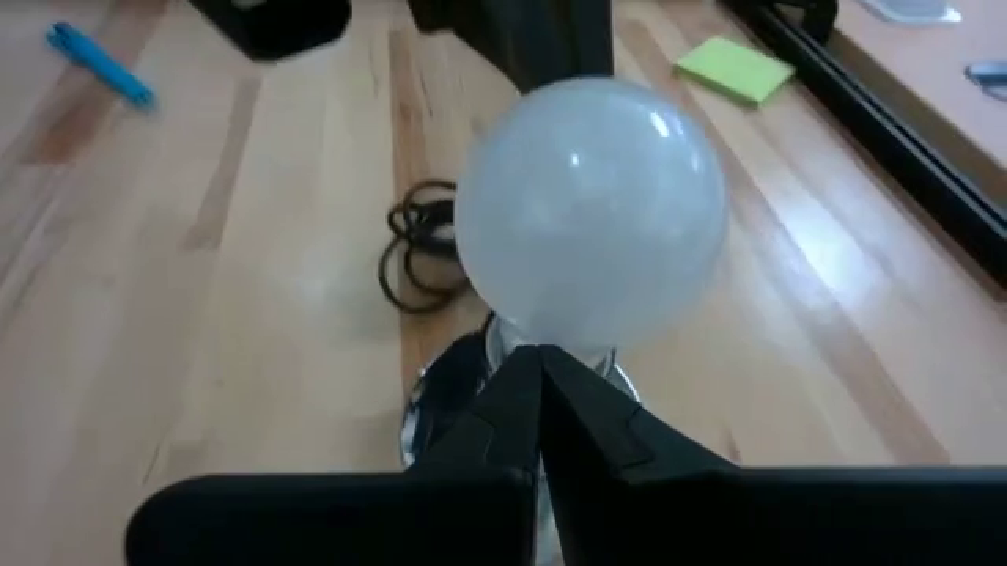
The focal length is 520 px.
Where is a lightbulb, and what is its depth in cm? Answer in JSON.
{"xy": [592, 202], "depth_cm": 11.0}
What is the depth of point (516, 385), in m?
0.084
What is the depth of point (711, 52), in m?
0.427
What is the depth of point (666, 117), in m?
0.116
